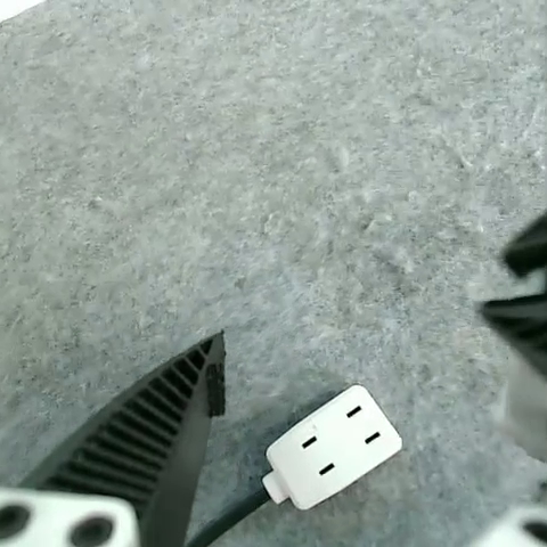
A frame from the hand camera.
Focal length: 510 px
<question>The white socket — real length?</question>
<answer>5.5 centimeters</answer>
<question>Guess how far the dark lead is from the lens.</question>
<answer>21.3 centimeters</answer>
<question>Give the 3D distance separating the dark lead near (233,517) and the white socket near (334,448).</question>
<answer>5.3 centimeters</answer>
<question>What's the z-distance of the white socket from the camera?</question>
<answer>20.1 centimeters</answer>
